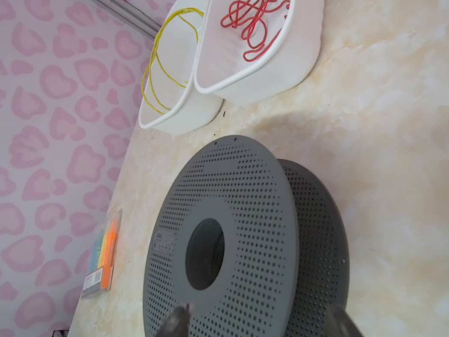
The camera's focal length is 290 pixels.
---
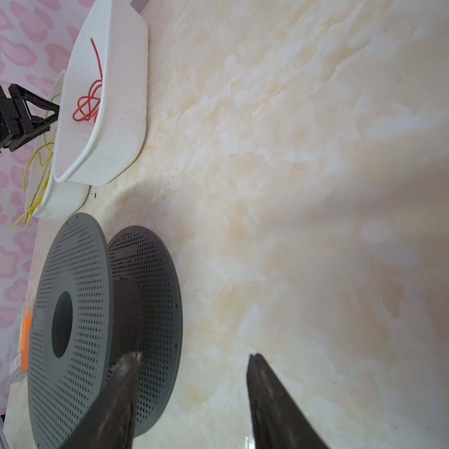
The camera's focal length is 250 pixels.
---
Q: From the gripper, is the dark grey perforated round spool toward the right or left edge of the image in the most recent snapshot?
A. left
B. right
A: A.
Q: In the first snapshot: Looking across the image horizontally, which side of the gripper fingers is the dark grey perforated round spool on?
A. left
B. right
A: B.
